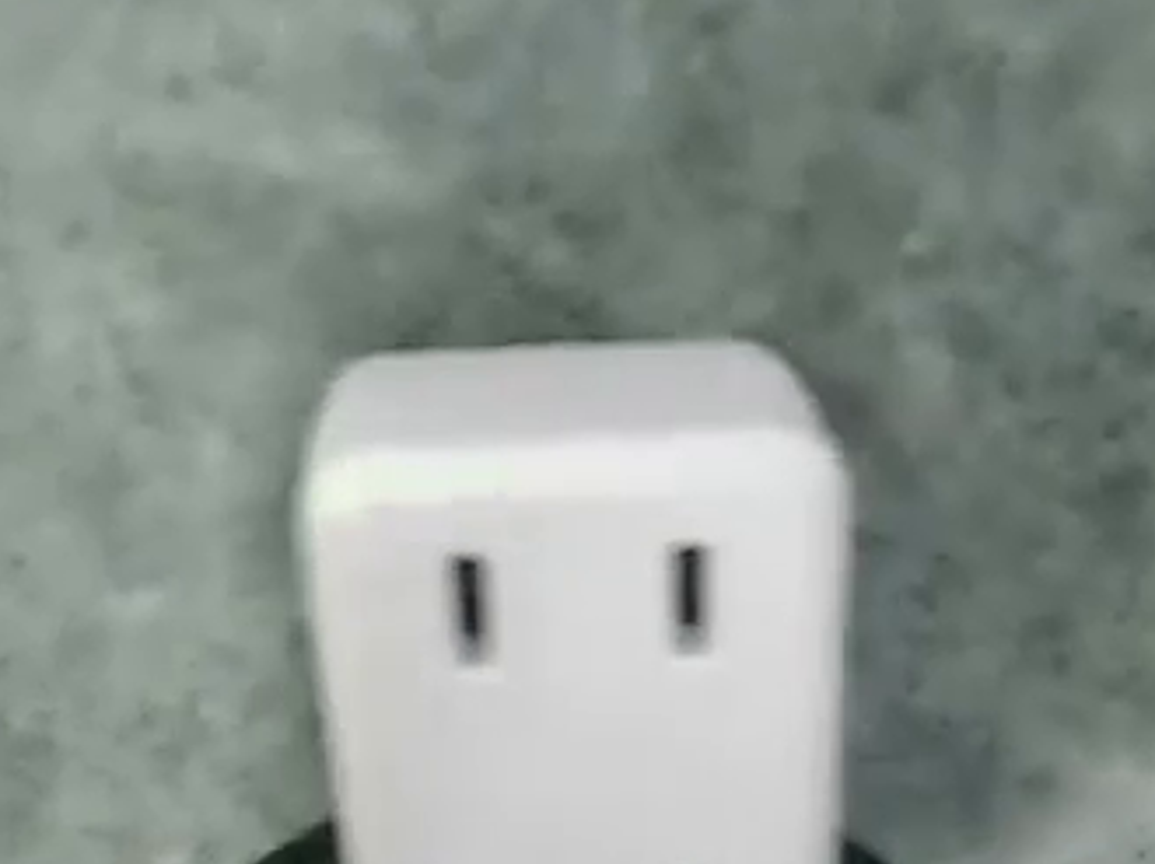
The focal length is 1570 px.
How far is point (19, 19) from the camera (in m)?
0.089
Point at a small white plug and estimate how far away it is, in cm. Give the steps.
Pixel: (575, 554)
Edges: (330, 746), (838, 746)
Size in the image = 838 - 330 = 508 px
Actual size ~ 3.1 cm
Distance = focal length * actual size / size in the image = 1570 * 3.1 / 508 = 9.6 cm
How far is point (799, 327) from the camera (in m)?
0.100
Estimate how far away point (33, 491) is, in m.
0.104
